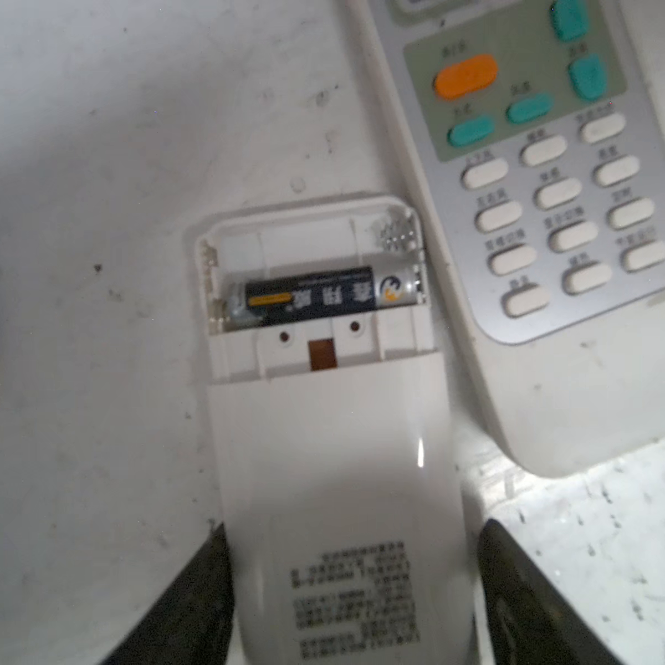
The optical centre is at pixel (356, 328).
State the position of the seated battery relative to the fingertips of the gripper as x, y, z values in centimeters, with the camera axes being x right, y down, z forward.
(-0.7, -5.6, -1.0)
